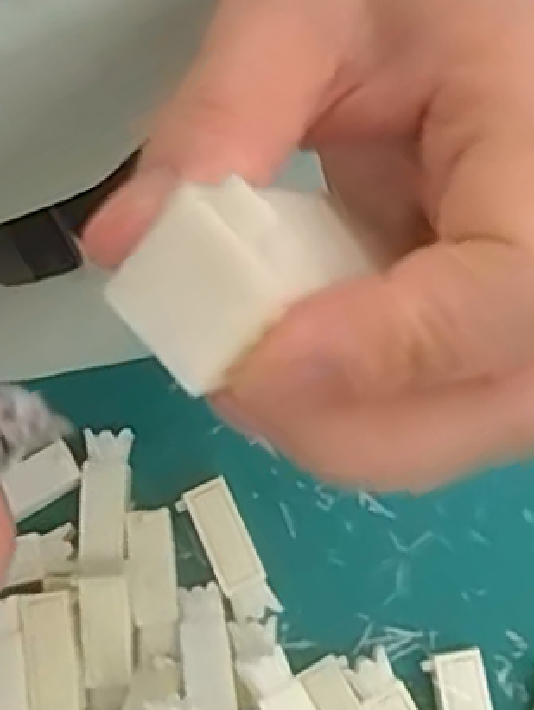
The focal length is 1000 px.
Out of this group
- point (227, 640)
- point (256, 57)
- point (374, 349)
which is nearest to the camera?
point (374, 349)

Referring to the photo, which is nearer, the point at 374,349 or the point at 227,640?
the point at 374,349

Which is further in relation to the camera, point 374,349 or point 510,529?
point 510,529

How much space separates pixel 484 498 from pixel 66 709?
0.200 m

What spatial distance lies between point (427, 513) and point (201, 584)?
0.350 feet

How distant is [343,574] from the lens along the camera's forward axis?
18.08 inches

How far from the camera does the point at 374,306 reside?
0.121 m

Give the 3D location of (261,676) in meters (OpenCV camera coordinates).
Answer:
(-0.003, 0.128, 0.417)

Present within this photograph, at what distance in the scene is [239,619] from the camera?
437 mm

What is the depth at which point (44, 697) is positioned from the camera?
0.412m

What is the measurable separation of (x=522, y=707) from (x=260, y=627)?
4.58 inches

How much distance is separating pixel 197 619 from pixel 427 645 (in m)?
0.102

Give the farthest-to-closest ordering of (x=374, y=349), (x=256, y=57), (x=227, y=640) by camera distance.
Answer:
(x=227, y=640), (x=256, y=57), (x=374, y=349)

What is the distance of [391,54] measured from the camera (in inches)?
5.79

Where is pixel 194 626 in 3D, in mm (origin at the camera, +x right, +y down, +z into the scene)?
(-31, 113, 432)

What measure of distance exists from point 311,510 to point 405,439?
337 millimetres

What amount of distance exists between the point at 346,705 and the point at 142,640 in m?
0.088

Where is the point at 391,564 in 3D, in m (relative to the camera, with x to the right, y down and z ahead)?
(0.055, 0.092, 0.460)

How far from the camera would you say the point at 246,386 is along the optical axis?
0.423 ft

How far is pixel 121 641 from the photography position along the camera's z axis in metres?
0.431

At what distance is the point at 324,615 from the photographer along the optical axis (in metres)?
0.455

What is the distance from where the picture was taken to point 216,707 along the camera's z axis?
0.410 metres
